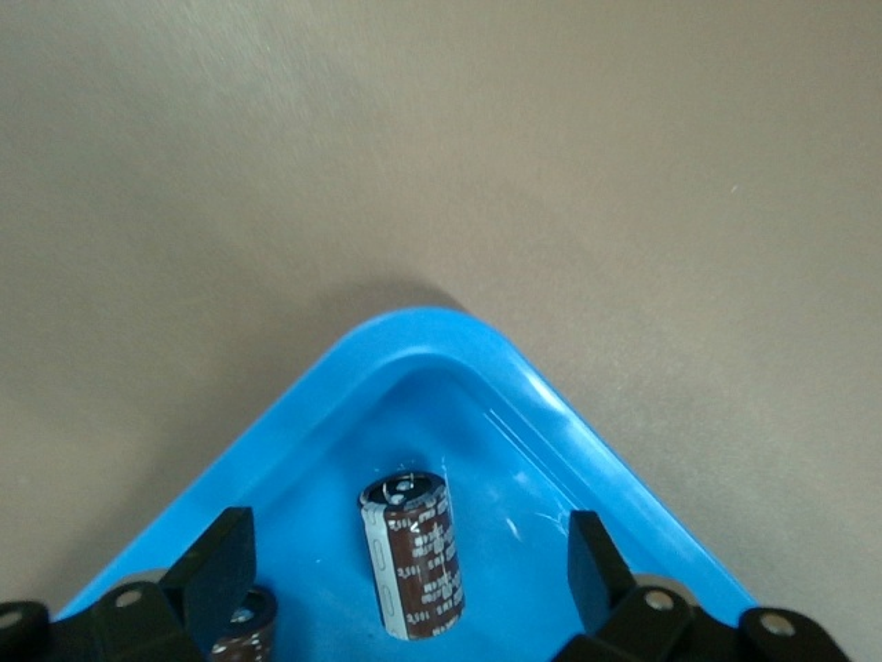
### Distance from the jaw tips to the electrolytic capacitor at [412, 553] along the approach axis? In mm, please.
Around 8 mm

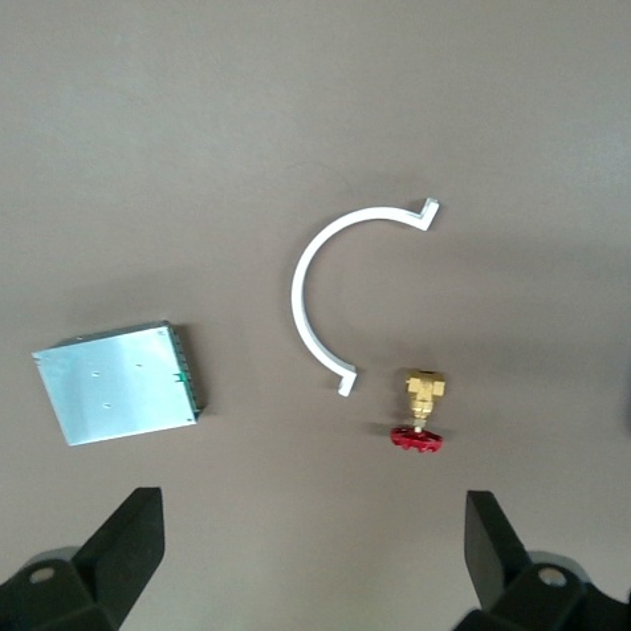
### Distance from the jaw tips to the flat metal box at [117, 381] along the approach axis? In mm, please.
Around 309 mm

